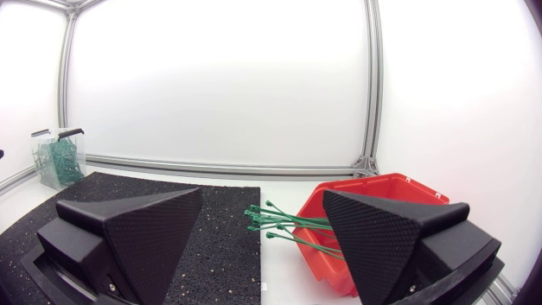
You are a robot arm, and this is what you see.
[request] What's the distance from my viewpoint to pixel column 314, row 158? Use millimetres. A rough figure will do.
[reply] 652 mm
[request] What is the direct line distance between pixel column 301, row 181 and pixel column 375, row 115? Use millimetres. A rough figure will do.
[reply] 332 mm
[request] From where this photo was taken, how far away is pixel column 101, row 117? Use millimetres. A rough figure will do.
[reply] 564 mm
